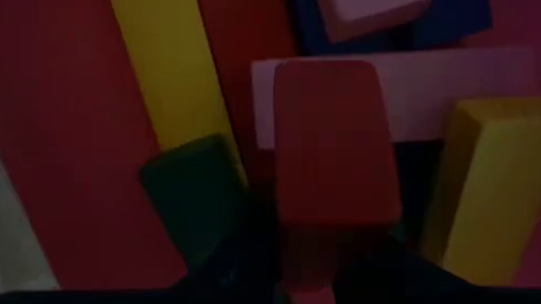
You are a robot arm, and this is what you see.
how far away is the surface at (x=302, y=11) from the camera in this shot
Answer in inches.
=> 3.9
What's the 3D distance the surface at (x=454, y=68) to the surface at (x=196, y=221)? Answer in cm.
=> 8.1
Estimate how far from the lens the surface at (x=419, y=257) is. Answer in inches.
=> 2.8
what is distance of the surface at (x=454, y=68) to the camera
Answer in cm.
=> 9.1
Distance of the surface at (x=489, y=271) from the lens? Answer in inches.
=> 3.9
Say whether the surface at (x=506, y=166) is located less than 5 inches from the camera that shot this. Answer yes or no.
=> Yes
